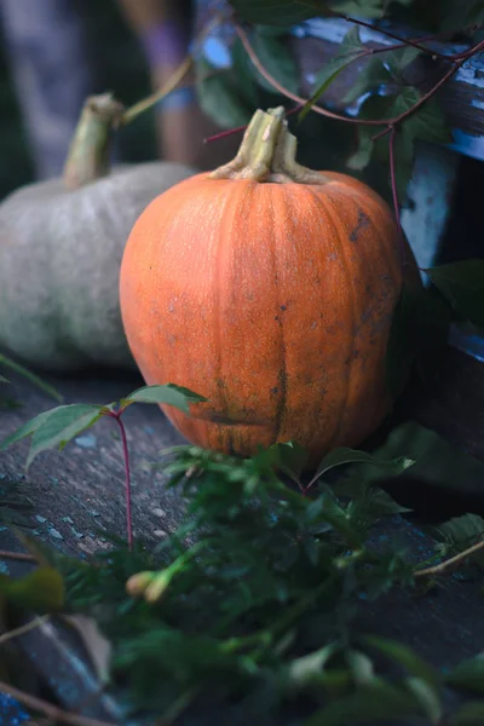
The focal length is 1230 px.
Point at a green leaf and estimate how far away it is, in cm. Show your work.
Pixel: (359, 459)
Endpoints: (322, 461), (413, 462)
Span in the image = √((413 - 322)² + (462 - 461)²) = 91 px
True span ≈ 5.9 cm
Depth = focal length × true span / span in the image = 1230 × 5.9 / 91 = 79.7 cm
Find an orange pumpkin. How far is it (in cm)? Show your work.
Pixel: (265, 299)
Endpoints: (253, 117), (311, 464)
Span in the image = √((311 - 253)² + (464 - 117)²) = 352 px
True span ≈ 25.4 cm
Depth = focal length × true span / span in the image = 1230 × 25.4 / 352 = 88.8 cm
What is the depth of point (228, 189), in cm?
89.8
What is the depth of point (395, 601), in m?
0.777
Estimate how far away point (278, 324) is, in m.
0.869
